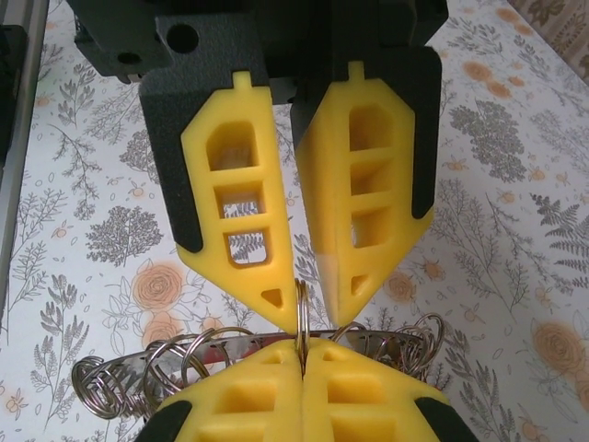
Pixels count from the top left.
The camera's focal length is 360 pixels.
Give an estimate of the distance between the surface at [529, 278] and the surface at [15, 388]. Use a full sentence.

The distance from the surface at [529, 278] to the surface at [15, 388] is 425 mm.

Guess how far the surface at [15, 388] is from the lens. Use a full sentence.

The surface at [15, 388] has a depth from the camera of 246 mm.

depth from camera for the surface at [468, 115]
Use a full sentence.

The range from the camera to the surface at [468, 115] is 441 mm.

